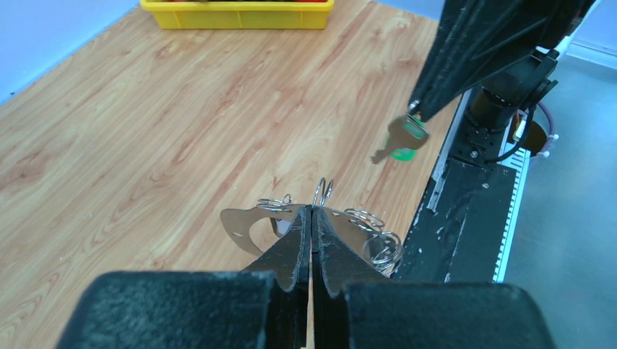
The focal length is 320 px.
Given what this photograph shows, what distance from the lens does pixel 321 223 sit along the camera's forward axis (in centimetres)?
12.0

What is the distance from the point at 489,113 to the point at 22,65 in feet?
2.664

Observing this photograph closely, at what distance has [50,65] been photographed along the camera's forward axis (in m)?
0.596

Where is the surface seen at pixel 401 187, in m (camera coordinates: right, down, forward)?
(0.132, 0.015, 0.473)

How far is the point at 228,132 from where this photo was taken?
1.700ft

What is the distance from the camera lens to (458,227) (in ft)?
1.437

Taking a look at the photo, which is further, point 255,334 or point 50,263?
point 50,263

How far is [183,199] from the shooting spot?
18.01 inches

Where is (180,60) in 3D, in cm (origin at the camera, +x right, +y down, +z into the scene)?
(-25.7, -22.5, 60.2)

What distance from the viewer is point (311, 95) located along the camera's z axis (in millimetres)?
562

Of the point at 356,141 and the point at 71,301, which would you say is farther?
the point at 356,141

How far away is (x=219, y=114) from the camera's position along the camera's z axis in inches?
21.14

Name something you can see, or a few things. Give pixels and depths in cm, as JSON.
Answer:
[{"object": "keys", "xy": [404, 137], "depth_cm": 19.4}]

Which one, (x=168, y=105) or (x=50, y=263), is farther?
(x=168, y=105)

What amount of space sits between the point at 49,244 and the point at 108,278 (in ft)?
1.698

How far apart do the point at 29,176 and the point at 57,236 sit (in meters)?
0.124

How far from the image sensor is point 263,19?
623mm

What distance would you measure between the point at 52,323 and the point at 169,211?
183 millimetres
